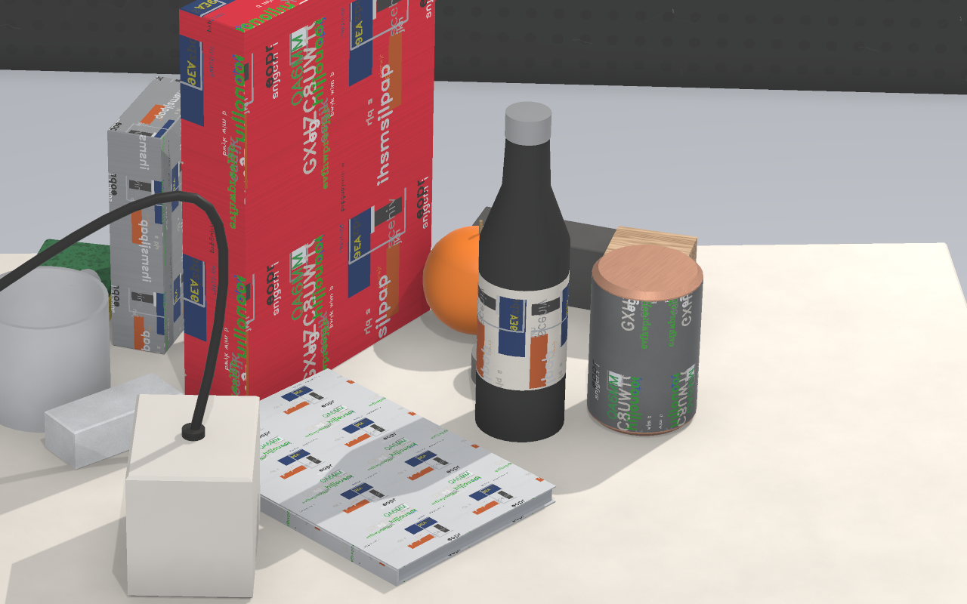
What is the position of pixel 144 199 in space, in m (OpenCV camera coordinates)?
(-0.207, -0.062, 2.588)

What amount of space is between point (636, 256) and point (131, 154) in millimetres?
346

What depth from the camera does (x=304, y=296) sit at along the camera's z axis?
2.85 m

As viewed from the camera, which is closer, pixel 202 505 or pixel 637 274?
pixel 202 505

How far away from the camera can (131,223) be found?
2881 millimetres

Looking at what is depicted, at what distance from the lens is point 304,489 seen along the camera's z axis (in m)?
2.75

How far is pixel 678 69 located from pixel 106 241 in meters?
0.82

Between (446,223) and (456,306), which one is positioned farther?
(446,223)

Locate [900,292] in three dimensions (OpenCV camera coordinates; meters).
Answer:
(0.297, -0.007, 3.024)

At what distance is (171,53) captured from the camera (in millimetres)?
5410

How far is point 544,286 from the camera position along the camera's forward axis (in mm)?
2776

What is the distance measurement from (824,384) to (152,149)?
0.49 metres

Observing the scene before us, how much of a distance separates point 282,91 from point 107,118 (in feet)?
8.44

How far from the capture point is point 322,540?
2710 mm

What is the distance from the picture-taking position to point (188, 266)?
2823 millimetres

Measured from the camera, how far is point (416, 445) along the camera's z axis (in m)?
2.80

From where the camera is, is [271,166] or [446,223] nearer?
[271,166]
